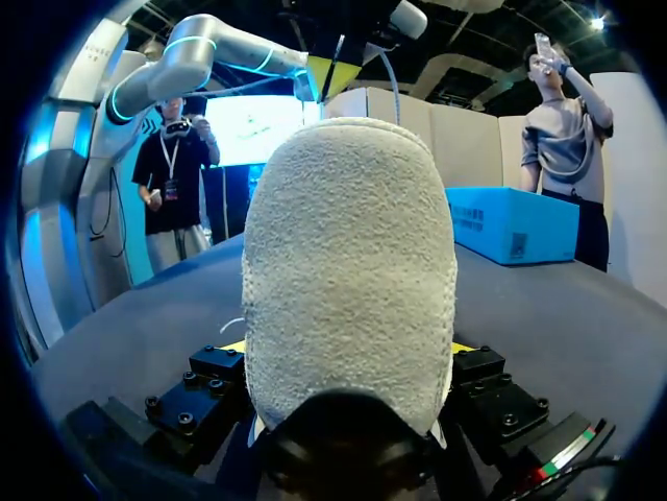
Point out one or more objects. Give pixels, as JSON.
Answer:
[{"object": "white mesh sneaker", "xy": [349, 283]}]

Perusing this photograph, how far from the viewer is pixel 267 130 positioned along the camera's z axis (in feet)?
4.981

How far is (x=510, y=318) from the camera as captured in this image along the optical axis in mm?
173

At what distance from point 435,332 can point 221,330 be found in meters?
0.185

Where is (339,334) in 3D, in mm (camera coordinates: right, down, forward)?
(-2, 19, 51)

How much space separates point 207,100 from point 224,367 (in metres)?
2.105

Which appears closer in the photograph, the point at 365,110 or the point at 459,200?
the point at 459,200

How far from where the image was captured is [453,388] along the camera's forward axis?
2.61 inches

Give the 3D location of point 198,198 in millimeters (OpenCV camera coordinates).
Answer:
(-872, -339, 1032)

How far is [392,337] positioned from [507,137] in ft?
8.451

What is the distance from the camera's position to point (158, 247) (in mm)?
826

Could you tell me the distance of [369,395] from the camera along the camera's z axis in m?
0.048

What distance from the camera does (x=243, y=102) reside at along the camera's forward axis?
4.408 feet

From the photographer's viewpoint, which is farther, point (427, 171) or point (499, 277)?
point (499, 277)

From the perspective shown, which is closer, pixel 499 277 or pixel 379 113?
pixel 499 277

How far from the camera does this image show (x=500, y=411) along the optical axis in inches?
1.60

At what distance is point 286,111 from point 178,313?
6.229 ft

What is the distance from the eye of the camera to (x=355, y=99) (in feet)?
5.085
